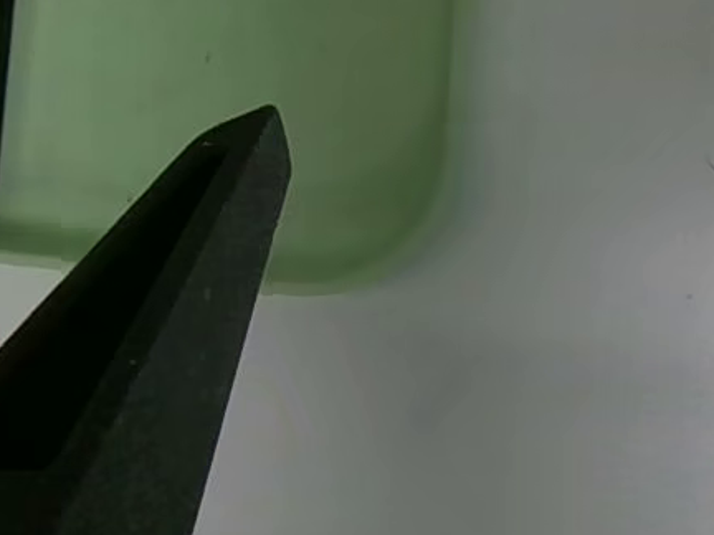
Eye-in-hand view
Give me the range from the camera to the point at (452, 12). 9.1 in.
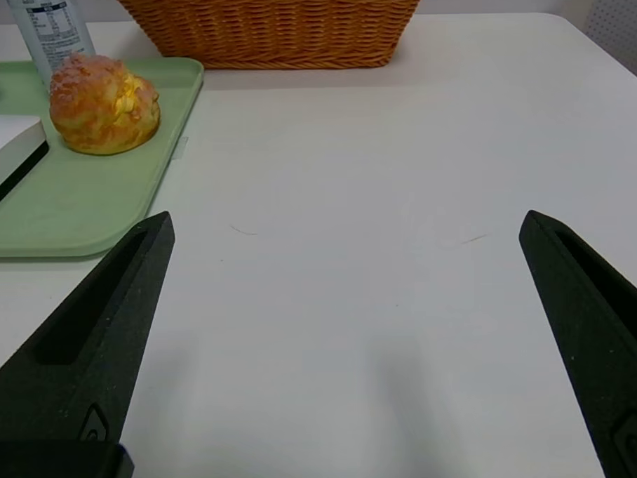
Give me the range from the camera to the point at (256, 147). 13.2 in.
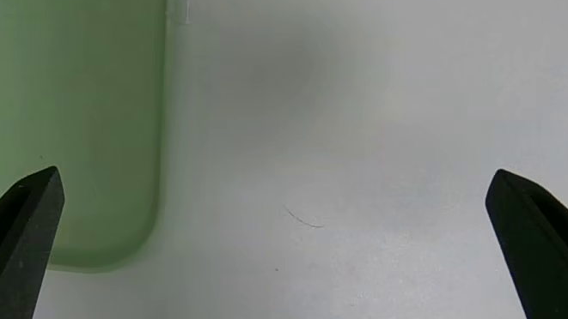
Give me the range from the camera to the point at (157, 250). 9.8 in.
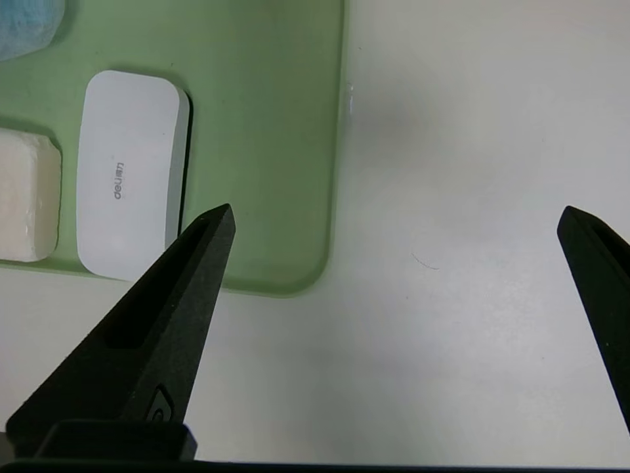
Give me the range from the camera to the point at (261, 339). 11.9 in.
